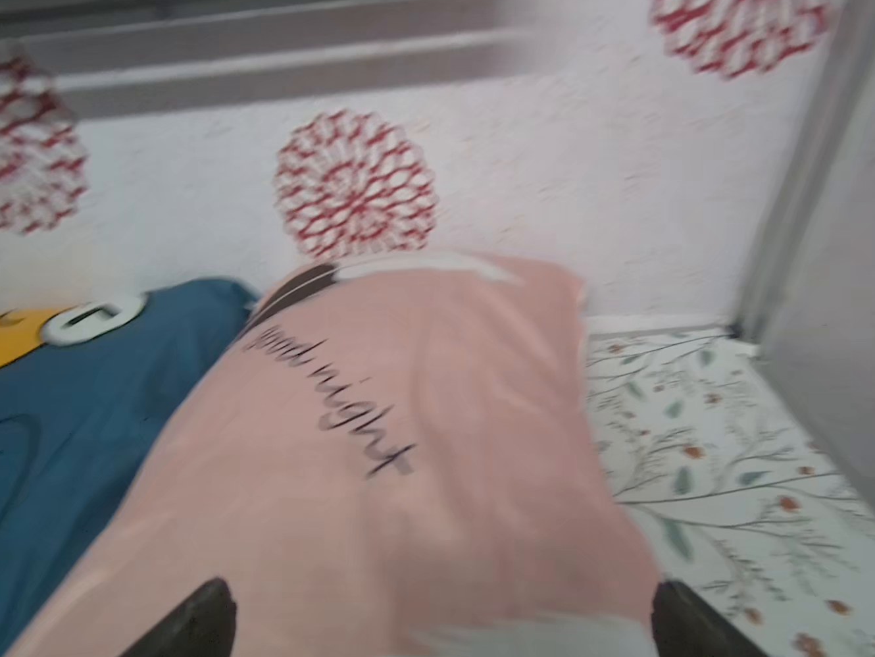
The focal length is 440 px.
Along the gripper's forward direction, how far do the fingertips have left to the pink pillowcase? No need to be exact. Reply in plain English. Moving straight along its axis, the tool tip reaches the level of the pink pillowcase after 119 millimeters.
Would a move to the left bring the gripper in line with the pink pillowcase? Yep
